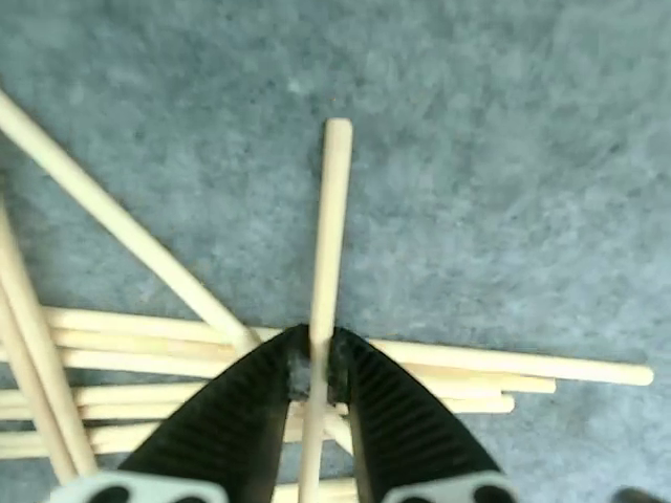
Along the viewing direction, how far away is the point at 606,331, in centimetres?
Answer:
About 12.2 cm.
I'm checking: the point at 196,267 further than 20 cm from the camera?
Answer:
No
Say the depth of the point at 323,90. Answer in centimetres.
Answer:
Depth: 9.6 cm.
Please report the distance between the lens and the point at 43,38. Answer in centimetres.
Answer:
9.4 cm from the camera.
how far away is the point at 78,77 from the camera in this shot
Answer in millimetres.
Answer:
Depth: 97 mm.
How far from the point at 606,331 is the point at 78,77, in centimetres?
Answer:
I get 13.6 cm.
